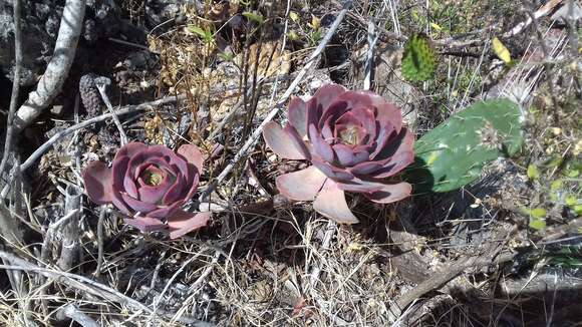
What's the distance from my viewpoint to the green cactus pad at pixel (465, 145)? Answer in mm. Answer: 1078 mm
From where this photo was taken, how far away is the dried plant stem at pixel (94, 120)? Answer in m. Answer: 1.107 m
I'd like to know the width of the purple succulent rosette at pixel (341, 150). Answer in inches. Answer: 7.0 in
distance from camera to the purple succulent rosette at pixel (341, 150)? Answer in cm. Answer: 98.2 cm
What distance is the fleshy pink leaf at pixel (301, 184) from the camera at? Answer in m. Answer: 1.034 m
